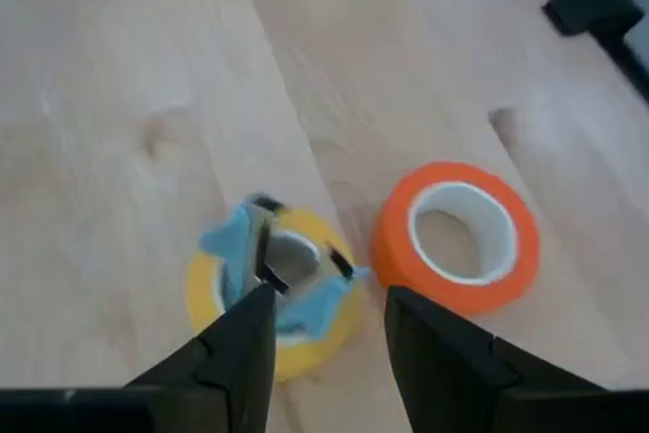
Prompt: Does nudging the yellow tape roll located at (301, 351) on its right side, as the camera sees it, move it farther or closer, relative to the orange tape roll located at (450, 187)?
A: farther
B: closer
Response: A: farther

Prompt: If the picture were gradually cropped from its left side, which of the orange tape roll located at (450, 187) or the yellow tape roll located at (301, 351) would survive longer?
A: the yellow tape roll
B: the orange tape roll
Response: B: the orange tape roll

